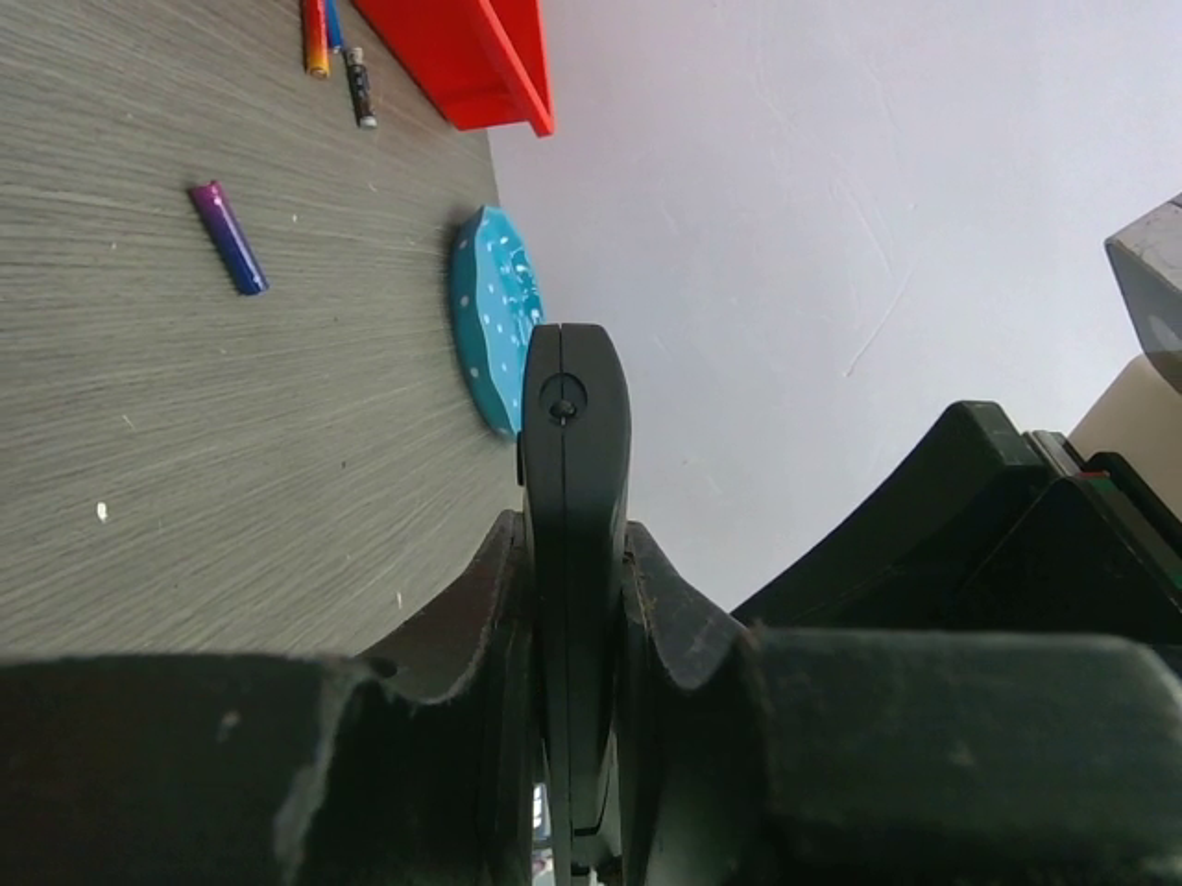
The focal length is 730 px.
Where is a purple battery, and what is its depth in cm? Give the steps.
Location: (211, 202)
Endpoints: (203, 187), (256, 294)
Span in pixels = √((256 - 203)² + (294 - 187)²) = 119 px
Actual span ≈ 4.2 cm
Distance from the camera = focal length · actual span / span in pixels = 730 · 4.2 / 119 = 25.8 cm
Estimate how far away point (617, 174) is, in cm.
69.4
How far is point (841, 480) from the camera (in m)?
0.731
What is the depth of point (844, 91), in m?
0.654
